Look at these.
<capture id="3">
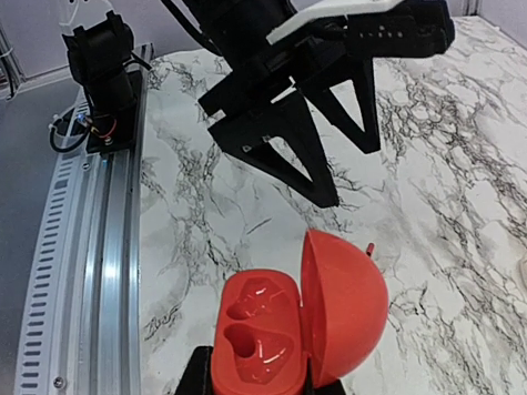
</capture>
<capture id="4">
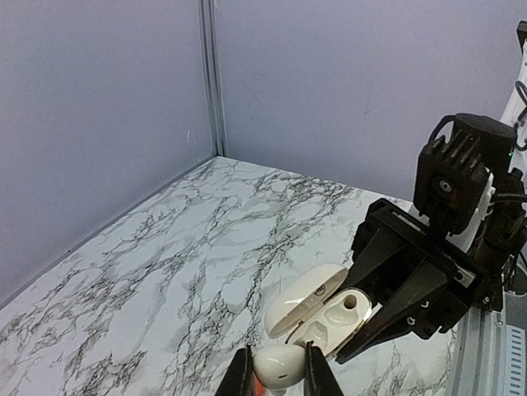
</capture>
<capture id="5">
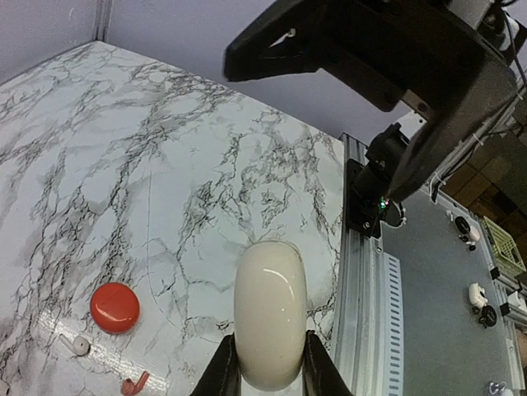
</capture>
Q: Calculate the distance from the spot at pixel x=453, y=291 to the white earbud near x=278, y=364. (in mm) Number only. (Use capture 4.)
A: 148
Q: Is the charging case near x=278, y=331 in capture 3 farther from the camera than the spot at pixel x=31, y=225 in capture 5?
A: Nope
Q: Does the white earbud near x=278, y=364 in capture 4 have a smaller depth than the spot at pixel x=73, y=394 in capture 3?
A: Yep
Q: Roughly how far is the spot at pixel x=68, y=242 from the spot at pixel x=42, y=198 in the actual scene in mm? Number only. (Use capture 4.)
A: 123
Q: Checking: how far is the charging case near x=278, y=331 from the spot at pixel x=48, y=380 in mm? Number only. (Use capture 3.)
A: 300
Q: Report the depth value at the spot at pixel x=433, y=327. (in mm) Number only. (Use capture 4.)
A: 173
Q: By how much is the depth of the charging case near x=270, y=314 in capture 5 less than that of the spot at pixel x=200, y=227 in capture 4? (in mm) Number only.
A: 522
